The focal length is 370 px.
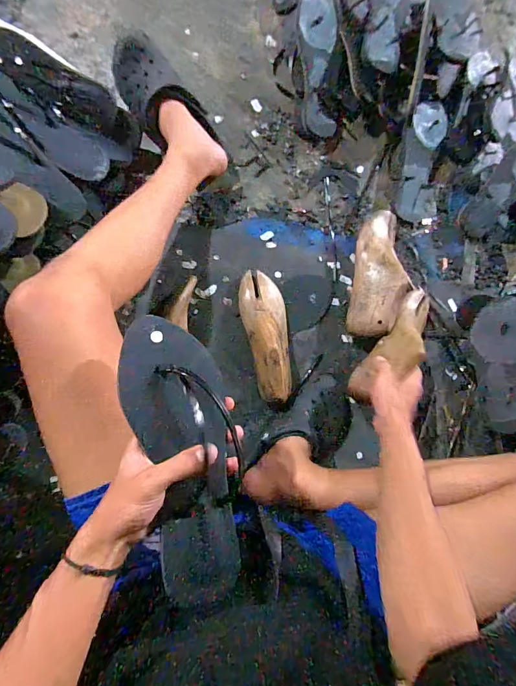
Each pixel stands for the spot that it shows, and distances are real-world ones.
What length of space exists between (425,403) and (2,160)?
765 mm

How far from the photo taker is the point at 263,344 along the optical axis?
61.4cm

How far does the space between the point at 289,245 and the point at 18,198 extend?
42.8cm

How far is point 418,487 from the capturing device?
1.486 feet

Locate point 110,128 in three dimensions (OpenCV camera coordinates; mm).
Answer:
(-243, -355, 599)

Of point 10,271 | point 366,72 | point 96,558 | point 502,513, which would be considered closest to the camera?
point 96,558

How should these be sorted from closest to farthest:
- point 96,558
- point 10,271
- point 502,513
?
point 96,558, point 10,271, point 502,513

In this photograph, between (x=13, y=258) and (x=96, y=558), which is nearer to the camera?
(x=96, y=558)

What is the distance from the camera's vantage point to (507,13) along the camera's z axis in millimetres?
783

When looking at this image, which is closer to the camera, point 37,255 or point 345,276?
point 37,255

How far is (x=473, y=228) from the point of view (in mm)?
700

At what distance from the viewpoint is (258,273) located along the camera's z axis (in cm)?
64.0

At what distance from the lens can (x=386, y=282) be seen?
0.620 m

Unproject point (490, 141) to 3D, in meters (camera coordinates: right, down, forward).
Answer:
(0.462, -0.401, 0.705)

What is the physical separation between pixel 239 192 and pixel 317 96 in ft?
0.769

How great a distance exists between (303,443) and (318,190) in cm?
47.5

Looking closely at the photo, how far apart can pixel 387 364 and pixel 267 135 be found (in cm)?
49.1

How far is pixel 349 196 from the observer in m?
0.703

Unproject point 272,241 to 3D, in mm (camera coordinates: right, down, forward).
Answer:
(28, -188, 671)

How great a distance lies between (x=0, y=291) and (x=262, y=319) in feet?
1.193

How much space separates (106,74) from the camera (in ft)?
2.174

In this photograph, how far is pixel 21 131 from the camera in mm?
490
